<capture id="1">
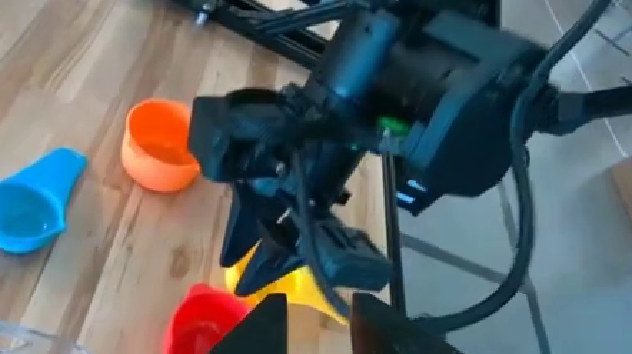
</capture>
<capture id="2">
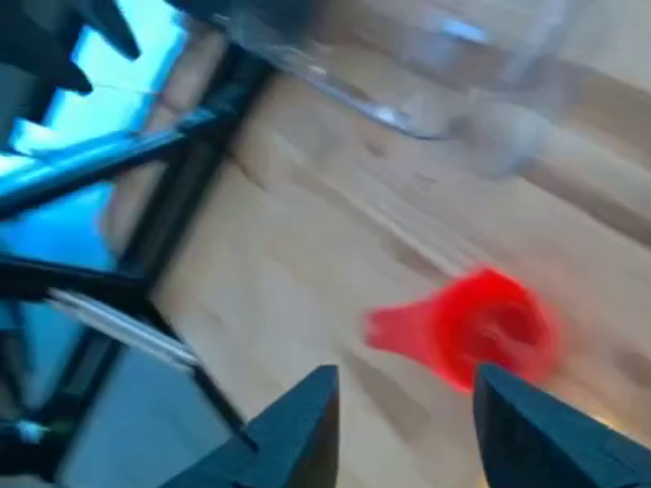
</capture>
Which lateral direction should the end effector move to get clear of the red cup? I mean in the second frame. left
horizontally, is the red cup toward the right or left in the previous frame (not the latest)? left
